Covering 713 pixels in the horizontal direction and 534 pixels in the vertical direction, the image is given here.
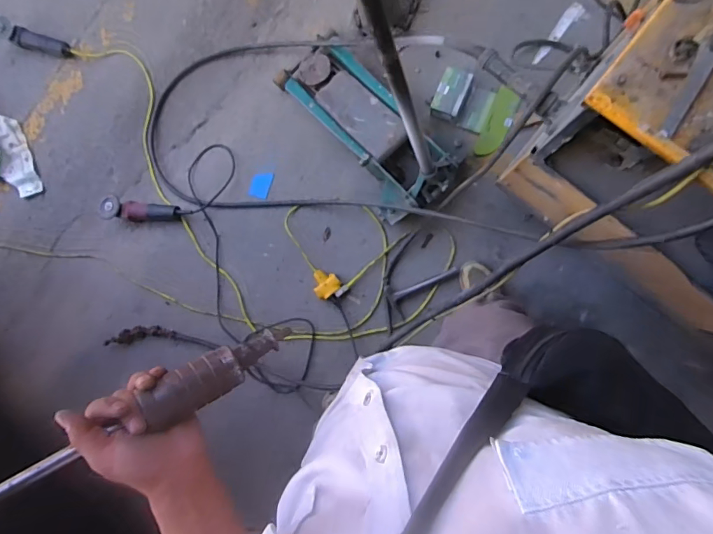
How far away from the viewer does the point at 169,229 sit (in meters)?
1.46

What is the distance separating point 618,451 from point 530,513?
0.07 meters

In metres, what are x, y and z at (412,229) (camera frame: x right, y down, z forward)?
(0.167, -0.113, 1.380)

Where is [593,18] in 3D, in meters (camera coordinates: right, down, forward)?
(0.679, -0.716, 1.323)

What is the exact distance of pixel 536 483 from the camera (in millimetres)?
238

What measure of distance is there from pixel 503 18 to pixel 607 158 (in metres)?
0.77

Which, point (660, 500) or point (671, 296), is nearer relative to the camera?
point (660, 500)

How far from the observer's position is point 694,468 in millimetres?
229

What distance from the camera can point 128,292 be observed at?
145.9 cm

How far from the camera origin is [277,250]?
4.718 ft

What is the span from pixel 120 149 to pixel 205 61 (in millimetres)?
415

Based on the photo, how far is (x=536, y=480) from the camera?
0.783 feet

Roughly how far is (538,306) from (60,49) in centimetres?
178.1

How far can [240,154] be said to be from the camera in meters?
1.47

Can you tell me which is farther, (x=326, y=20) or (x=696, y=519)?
(x=326, y=20)

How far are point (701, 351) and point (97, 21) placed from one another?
6.872 feet

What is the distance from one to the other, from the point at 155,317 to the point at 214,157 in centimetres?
55.5

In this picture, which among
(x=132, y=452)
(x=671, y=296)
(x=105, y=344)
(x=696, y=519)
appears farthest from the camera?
(x=105, y=344)

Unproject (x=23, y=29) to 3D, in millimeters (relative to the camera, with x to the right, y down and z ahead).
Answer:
(-1120, -799, 1497)

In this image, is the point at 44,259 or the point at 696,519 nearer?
the point at 696,519

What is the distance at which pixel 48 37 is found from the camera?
4.943ft

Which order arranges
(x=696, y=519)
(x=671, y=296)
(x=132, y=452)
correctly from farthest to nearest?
(x=671, y=296), (x=132, y=452), (x=696, y=519)

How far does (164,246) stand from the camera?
57.66 inches
